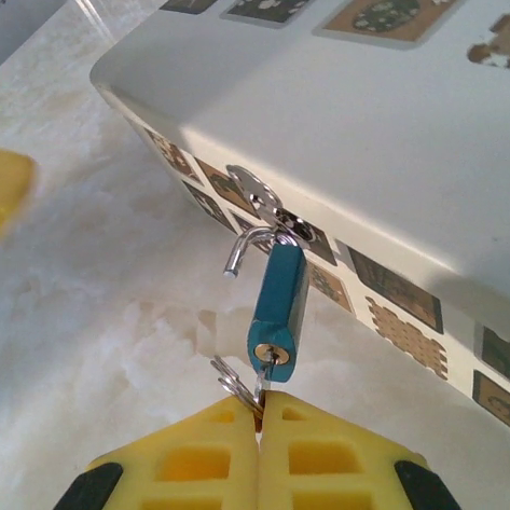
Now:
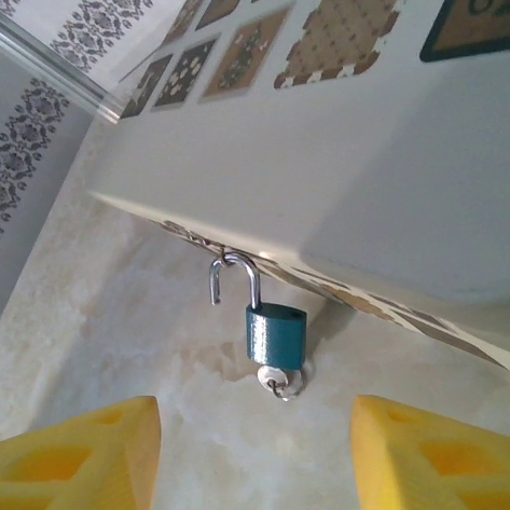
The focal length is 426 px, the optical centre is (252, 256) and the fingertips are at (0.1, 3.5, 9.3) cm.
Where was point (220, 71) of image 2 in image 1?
[355, 7]
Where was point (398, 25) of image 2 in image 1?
out of view
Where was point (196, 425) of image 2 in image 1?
[146, 395]
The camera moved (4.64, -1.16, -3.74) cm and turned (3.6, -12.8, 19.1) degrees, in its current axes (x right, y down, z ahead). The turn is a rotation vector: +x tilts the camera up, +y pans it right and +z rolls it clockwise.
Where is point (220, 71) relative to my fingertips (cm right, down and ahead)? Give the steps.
In image 1: (355, 7)
Lens distortion: small
Without the rotation = (355, 7) rotated by (-3.6, 12.8, -19.1) degrees = (367, -8)
Shift in x = 367 - 220 = 147 px
Pixels from centre = 367 - 252 = 115 px
Depth = (focal length * move right - pixels from centre * move ahead) / shift = (426 * 4.64 - 115 * (-3.74)) / 147 = (1976.64 - (-430.1)) / 147 = 2406.74 / 147 = 16.4 cm
Right of the camera = (x - centre x) * depth / focal length = (220 - 252) * 16.4 / 426 = -1.2 cm
Down from the camera = (y - centre y) * depth / focal length = (71 - 256) * 16.4 / 426 = -7.1 cm
From the fingertips = (right, down, depth) - fingertips = (-1.2, -7.1, 16.4) - (0.1, 3.5, 9.3) = (-1.3, -10.6, 7.1) cm
Would closing now pinch that exact spot? no
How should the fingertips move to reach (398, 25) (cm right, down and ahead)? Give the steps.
In image 1: out of view, so can't triangulate
Depth by eye ≈ 9.7 cm
Right of the camera = (x - centre x) * depth / focal length = (398 - 252) * 9.7 / 426 = 3.3 cm
Down from the camera = (y - centre y) * depth / focal length = (25 - 256) * 9.7 / 426 = -5.3 cm
From the fingertips = (right, down, depth) - fingertips = (3.3, -5.3, 9.7) - (0.1, 3.5, 9.3) = (3.2, -8.8, 0.4) cm
Would closing now pinch that exact spot? no
